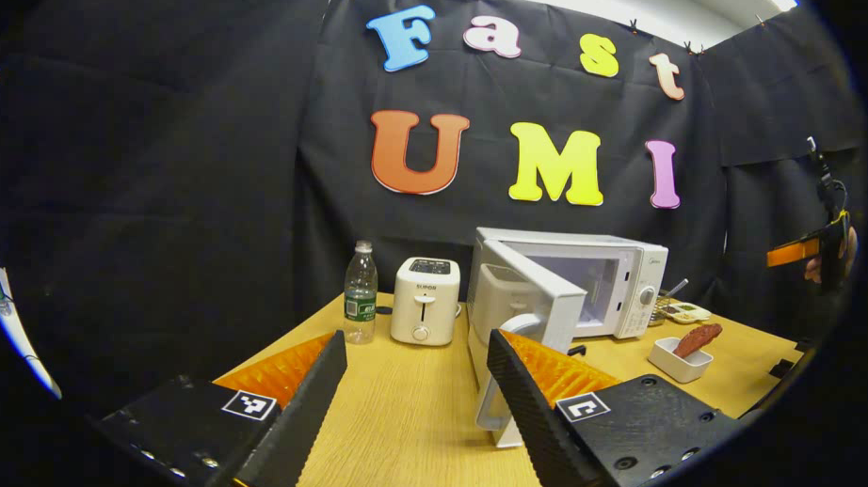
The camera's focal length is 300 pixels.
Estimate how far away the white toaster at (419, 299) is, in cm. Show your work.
Actual span: about 11.5 cm
Opposite edges: (393, 297), (458, 304)
Apparent span = sqrt((458 - 393)^2 + (304 - 297)^2) = 65 px
Depth = focal length * actual span / apparent span = 300 * 11.5 / 65 = 53.1 cm
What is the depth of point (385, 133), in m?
0.911
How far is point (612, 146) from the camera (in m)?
0.891
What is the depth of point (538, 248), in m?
0.506
